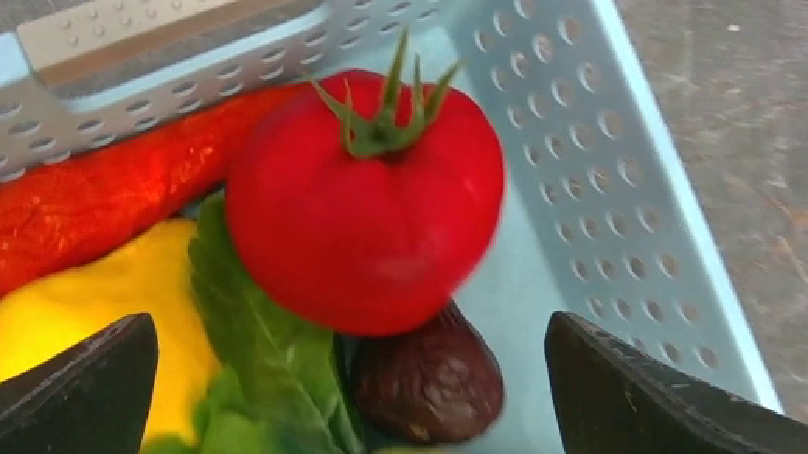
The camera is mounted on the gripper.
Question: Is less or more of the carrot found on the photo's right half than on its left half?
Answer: less

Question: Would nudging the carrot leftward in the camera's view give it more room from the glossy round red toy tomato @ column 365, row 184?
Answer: yes

